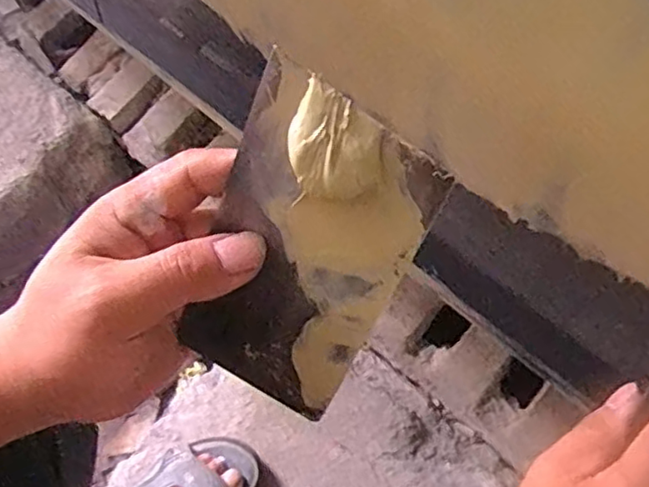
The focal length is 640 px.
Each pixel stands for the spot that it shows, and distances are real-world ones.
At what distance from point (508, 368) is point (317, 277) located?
0.619 meters

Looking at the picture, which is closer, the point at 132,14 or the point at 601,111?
the point at 601,111

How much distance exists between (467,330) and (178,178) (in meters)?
0.655

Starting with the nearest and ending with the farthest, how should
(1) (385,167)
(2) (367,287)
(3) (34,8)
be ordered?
(1) (385,167) < (2) (367,287) < (3) (34,8)

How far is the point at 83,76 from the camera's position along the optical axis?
1034 mm

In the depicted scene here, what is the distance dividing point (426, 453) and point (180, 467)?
0.930 feet

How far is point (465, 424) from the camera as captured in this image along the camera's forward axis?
793 mm

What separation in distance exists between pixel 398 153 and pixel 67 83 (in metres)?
0.966

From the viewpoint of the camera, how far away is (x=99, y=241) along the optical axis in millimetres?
232

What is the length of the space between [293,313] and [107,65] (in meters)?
0.893

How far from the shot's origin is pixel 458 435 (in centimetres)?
78.0

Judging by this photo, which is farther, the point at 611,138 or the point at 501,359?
the point at 501,359

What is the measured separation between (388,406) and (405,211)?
58.9 cm

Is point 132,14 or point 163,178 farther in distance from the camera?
point 132,14

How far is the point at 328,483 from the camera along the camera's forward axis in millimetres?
726

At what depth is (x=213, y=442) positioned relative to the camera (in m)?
0.729

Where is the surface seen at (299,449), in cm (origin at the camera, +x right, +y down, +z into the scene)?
(-2.9, 24.1, 74.5)

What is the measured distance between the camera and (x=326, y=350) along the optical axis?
0.254 metres

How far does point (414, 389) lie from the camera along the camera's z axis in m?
0.796

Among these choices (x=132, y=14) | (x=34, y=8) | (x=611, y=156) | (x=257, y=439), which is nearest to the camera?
(x=611, y=156)

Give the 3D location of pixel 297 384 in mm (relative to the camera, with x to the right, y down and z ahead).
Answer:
(-12, 59, 267)

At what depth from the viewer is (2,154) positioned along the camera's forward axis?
928 millimetres

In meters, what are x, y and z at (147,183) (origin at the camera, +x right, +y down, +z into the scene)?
(-0.067, -0.023, 0.239)
